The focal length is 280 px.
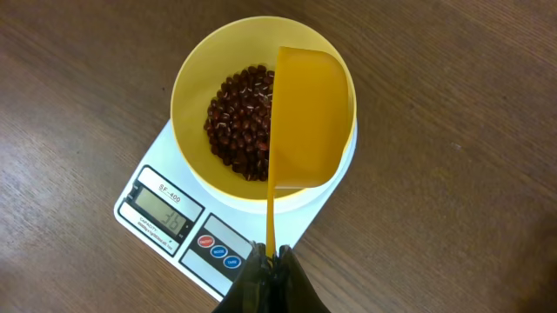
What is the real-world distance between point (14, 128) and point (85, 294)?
0.19 metres

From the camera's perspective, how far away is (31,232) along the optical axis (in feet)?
0.92

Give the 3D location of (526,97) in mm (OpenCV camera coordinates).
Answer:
(221, -51, 247)

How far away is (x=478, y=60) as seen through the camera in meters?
0.25

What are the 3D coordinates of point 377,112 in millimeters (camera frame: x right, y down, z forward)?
(92, -40, 257)

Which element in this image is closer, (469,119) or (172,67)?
(469,119)

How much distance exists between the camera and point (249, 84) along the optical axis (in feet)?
0.72

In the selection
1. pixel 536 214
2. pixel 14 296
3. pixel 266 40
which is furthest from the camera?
pixel 14 296

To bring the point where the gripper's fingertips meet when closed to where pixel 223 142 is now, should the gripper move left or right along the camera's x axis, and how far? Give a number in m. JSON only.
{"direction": "left", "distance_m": 0.040}

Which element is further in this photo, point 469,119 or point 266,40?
point 469,119

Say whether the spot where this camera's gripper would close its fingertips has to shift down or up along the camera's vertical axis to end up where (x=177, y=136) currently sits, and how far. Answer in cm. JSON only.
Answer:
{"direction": "up", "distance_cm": 4.7}

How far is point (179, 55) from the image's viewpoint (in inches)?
10.95

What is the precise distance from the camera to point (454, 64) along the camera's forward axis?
0.25m

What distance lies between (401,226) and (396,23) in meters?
0.19

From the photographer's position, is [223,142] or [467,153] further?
[467,153]

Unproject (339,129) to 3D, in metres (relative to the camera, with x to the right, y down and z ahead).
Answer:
(0.025, -0.010, 0.110)

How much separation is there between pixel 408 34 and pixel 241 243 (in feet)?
0.79

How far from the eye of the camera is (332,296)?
0.25m

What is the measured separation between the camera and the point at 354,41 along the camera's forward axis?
0.26 m

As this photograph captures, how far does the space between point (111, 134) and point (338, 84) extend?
0.830 ft

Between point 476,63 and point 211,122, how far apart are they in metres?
0.24

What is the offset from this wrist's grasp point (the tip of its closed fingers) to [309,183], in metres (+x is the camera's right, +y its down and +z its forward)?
(0.013, -0.024, 0.015)

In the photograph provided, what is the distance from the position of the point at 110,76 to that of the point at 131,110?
44mm

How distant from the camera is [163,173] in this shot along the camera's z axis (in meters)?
0.25

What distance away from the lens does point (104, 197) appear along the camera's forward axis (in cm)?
27.6

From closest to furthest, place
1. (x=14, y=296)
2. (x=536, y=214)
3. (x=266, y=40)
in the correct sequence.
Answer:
(x=266, y=40) → (x=536, y=214) → (x=14, y=296)

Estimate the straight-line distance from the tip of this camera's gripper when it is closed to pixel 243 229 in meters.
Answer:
0.15
